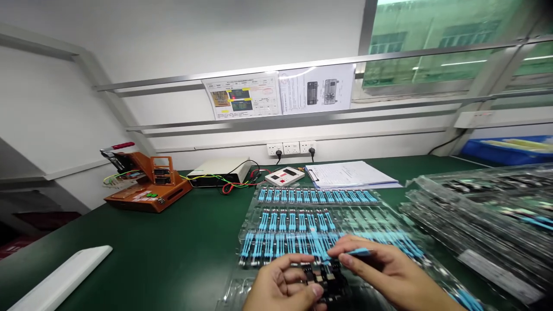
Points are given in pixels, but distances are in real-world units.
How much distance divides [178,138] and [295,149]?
77.9 cm

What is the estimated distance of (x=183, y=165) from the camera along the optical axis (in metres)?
1.085

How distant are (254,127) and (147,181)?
1.956 ft

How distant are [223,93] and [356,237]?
2.344ft

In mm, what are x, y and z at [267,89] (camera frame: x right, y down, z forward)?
(-29, -353, 537)

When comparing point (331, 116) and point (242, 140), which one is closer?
point (331, 116)

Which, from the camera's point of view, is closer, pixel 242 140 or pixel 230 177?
pixel 230 177

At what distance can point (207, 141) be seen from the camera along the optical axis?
82.7cm

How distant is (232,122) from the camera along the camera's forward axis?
0.678 metres

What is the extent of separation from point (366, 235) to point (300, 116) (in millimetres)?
628

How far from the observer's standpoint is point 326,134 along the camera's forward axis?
765mm

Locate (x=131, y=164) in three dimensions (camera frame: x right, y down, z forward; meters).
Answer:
(-0.528, 0.040, 0.496)

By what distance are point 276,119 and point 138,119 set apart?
68.0 centimetres

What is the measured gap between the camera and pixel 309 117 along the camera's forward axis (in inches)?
26.99

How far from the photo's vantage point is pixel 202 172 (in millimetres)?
578

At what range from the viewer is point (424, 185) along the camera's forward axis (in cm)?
31.0

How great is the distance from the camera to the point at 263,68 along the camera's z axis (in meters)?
0.499

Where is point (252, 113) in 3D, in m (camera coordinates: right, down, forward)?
(-0.099, -0.250, 0.595)

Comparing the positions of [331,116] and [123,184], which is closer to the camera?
[123,184]

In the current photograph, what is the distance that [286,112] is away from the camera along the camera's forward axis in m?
0.587

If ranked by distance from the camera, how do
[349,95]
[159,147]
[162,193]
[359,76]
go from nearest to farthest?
1. [162,193]
2. [349,95]
3. [359,76]
4. [159,147]

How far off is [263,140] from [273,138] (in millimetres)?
62

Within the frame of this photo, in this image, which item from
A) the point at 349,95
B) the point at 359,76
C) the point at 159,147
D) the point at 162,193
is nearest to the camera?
the point at 162,193
